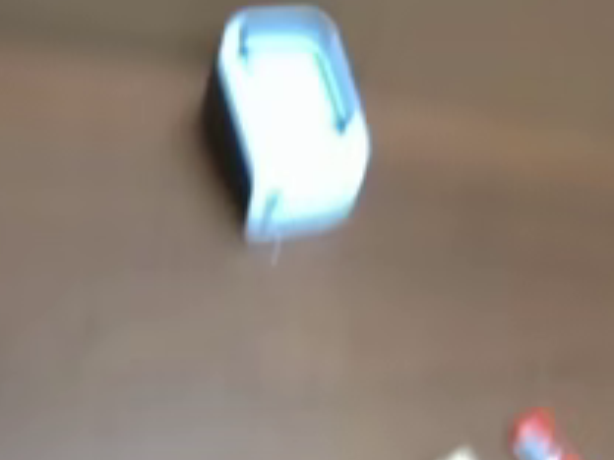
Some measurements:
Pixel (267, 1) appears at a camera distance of 29.0 inches.
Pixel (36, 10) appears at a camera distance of 28.3 inches.
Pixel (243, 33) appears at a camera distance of 25.6 inches.
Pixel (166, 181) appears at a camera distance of 26.3 inches.
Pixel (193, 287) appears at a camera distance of 24.4 inches.
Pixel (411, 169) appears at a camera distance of 29.7 inches.
